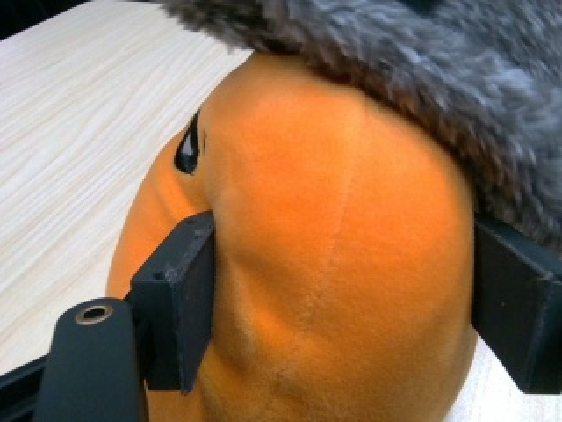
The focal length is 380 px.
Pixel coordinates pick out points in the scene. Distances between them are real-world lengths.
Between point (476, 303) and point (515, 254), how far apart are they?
1.7 cm

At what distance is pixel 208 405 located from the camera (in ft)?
0.266

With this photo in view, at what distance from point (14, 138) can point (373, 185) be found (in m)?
0.335

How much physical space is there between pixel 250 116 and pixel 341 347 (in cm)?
4.9

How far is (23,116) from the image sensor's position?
33.4 cm

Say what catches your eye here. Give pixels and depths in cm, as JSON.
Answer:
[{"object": "orange plush toy", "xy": [320, 255], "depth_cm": 6.9}]

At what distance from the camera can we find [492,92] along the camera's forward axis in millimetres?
86

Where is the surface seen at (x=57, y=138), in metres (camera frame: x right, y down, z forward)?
(-0.173, -0.057, 0.306)

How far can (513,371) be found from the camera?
0.231ft

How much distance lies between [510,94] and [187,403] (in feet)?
0.339

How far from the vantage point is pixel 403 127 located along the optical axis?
7.5cm

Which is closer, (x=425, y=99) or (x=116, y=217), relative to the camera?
(x=425, y=99)

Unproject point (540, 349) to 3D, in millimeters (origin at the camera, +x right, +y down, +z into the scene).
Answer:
(47, 25, 65)

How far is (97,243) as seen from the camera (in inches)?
8.87

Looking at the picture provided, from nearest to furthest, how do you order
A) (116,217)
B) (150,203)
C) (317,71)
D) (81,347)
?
(81,347), (317,71), (150,203), (116,217)

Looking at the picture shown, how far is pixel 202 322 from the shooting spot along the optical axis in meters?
0.077

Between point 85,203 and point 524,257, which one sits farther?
point 85,203

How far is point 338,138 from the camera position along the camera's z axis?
72 mm
